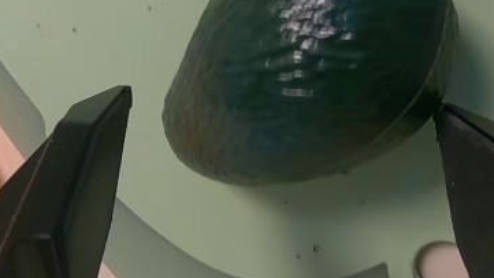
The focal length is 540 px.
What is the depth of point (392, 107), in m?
0.122
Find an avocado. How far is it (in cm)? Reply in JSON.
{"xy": [312, 48], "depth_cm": 12.0}
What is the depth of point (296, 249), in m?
0.193
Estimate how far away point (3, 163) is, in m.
0.250
